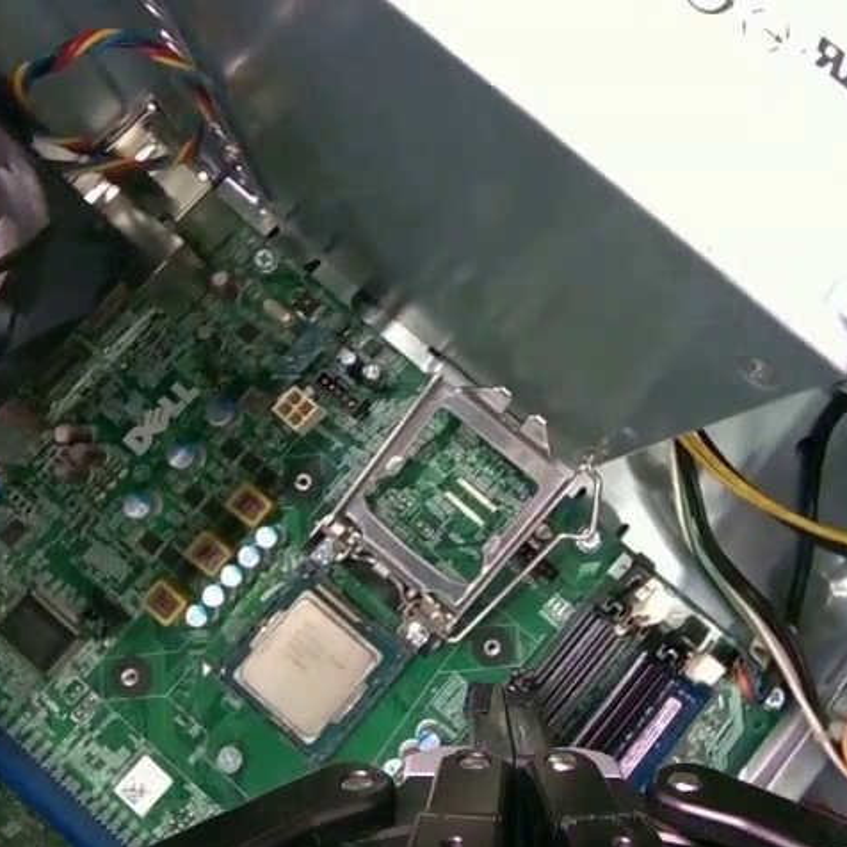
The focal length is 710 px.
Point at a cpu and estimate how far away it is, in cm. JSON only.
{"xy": [306, 662], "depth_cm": 20.1}
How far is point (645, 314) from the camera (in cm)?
10.0
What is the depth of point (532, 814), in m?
0.10
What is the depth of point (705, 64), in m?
0.08
